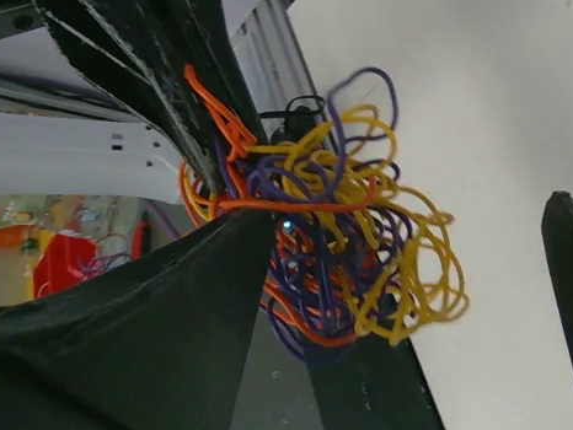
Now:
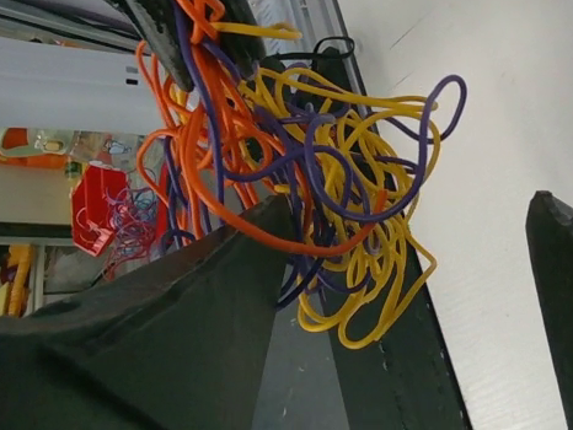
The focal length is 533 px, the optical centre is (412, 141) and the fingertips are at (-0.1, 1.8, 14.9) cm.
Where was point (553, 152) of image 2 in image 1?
[511, 187]
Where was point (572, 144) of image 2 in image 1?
[527, 178]
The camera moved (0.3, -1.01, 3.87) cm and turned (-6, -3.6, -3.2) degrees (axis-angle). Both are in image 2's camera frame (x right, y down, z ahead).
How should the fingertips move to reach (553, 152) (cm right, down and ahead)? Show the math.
Same point in image 1: (511, 187)
Lens distortion: small
Corrected for the turn = (511, 187) rotated by (6, 3.6, 3.2) degrees = (544, 138)
Disparity in y = 138 − 152 = -14 px
Pixels from centre = 138 − 141 = -3 px
Depth = (focal length × move down − pixels from centre × move ahead) ÷ disparity = (533 × (-1.01) − (-3) × 3.87) ÷ (-14) = (-538.33 − (-11.61)) ÷ (-14) = -526.72 ÷ (-14) = 37.6 cm
Right of the camera = (x − centre x) × depth ÷ focal length = (553 − 412) × 37.6 ÷ 533 = 9.9 cm
Down from the camera = (y − centre y) × depth ÷ focal length = (152 − 141) × 37.6 ÷ 533 = 0.8 cm
Offset = (right, down, depth) − fingertips = (9.9, 0.8, 37.6) − (-0.1, 1.8, 14.9) = (10.0, -1.0, 22.7) cm
Is that point where the fingertips would close? no
